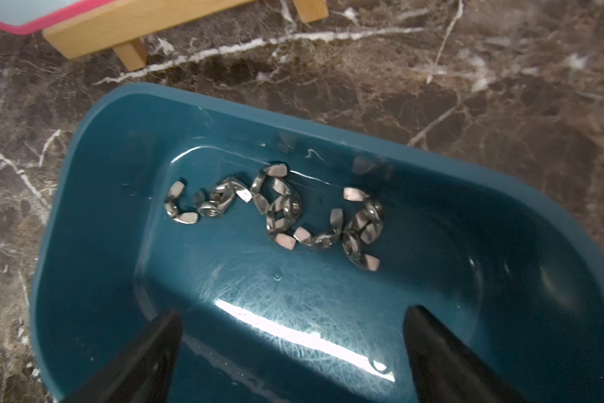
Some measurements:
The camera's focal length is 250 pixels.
Prompt: If this photo were rotated 180 degrees, which side would the box at (97, 228) be on, left or right?
Response: right

Prompt: Hooking the wooden stand at (185, 6) and towing it leftward across the picture would take it which way, away from the centre or toward the centre?
Response: away from the centre

Prompt: After a horizontal flip (left swapped with right), which half of the image would the part of the wooden stand at (185, 6) be in, right or left?
Response: right

